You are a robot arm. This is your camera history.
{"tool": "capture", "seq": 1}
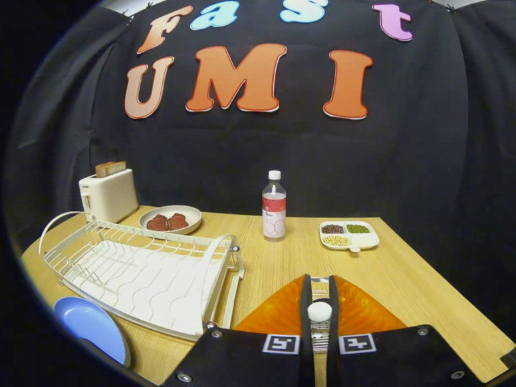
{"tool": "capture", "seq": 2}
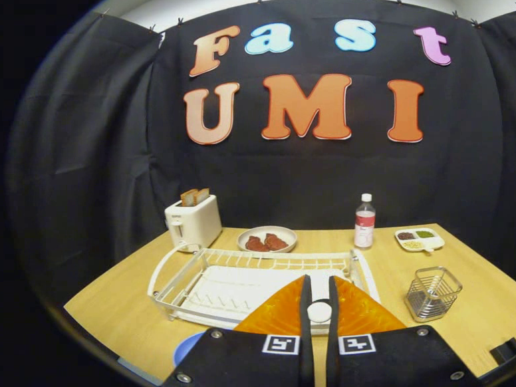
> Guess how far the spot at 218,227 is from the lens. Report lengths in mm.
804 mm
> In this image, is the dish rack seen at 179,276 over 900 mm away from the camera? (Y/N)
N
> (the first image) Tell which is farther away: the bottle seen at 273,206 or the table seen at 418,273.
the bottle
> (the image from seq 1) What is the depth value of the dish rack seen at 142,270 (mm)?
386 mm
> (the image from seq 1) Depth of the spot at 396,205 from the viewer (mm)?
699 mm
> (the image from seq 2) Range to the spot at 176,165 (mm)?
1022 mm
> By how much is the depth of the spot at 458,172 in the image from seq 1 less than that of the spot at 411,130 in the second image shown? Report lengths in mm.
119 mm
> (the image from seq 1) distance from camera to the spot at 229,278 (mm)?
379 mm
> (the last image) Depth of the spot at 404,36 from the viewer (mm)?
540 mm
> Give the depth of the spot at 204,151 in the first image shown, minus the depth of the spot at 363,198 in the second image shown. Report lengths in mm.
203 mm
